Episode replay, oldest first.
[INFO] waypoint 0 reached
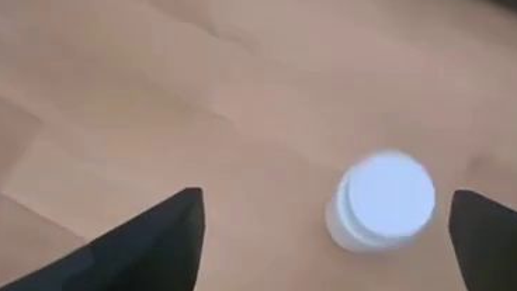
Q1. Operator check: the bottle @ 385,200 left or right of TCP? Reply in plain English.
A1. Going by the photo, right.

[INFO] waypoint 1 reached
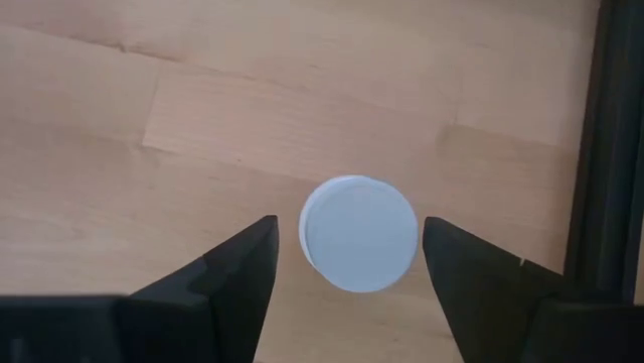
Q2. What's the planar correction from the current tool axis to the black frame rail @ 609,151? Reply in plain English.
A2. Just 14.1 cm to the right and 1.0 cm up.

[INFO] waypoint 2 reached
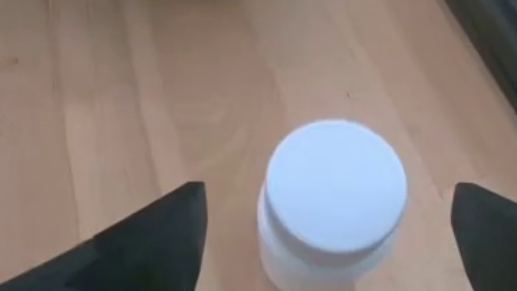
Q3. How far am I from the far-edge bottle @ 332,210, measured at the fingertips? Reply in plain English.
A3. roughly 0.3 cm

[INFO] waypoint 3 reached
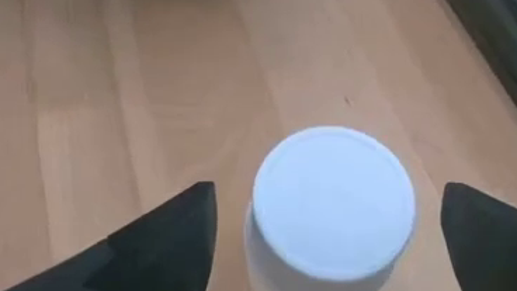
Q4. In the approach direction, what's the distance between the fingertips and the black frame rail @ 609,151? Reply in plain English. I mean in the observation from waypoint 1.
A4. 6.9 cm more.

